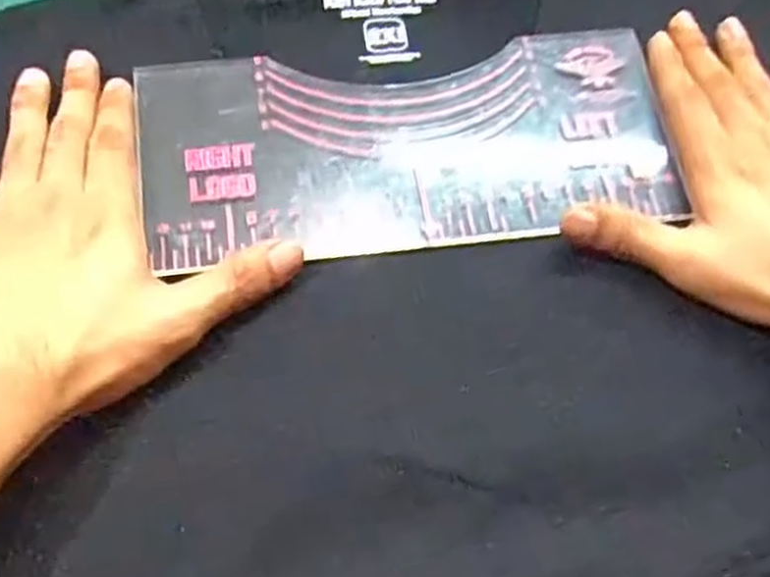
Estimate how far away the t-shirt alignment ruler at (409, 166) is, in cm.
37.0
